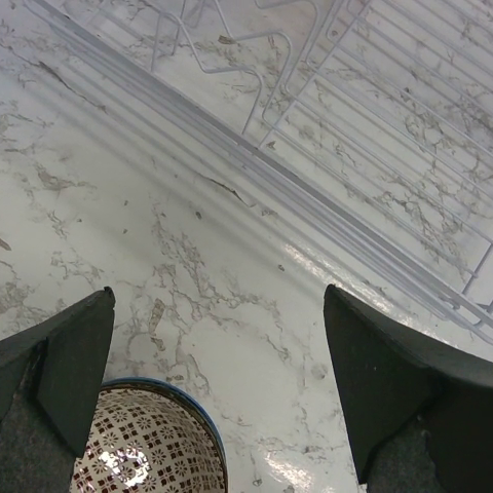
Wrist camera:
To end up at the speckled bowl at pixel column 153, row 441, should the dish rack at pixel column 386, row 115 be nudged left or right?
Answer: left
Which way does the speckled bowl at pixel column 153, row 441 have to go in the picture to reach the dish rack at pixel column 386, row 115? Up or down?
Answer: up
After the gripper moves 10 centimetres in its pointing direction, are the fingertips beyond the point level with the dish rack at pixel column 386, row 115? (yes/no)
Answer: no
